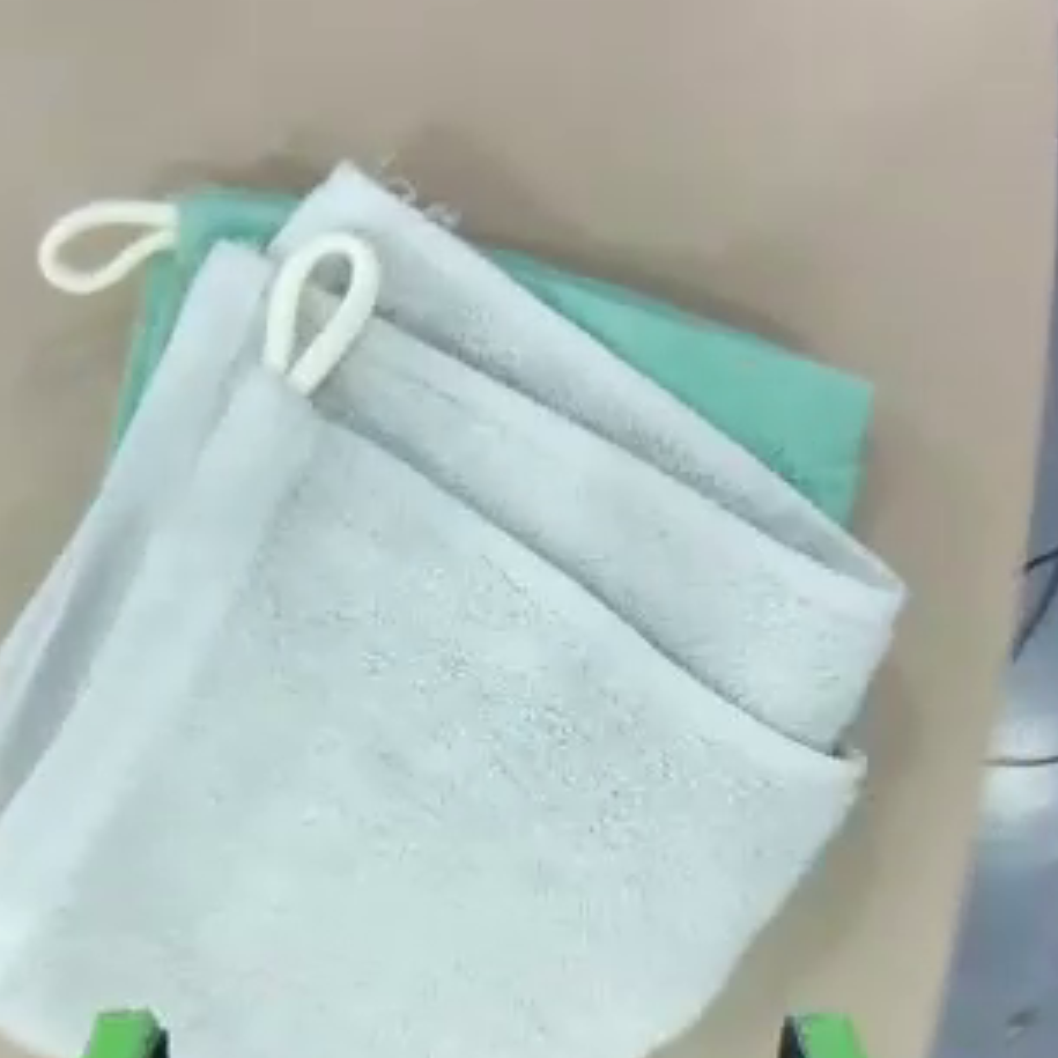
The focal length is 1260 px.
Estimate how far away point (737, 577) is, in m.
0.25
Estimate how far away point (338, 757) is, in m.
0.26
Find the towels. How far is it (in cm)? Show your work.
Position in the image: (414, 771)
Opposite edges: (70, 542), (761, 927)
Span in the image = √((761 − 70)² + (927 − 542)²) = 791 px
Real span ≈ 17.4 cm
Distance = focal length × real span ÷ span in the image = 1260 × 17.4 ÷ 791 = 27.7 cm
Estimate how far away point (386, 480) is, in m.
0.26
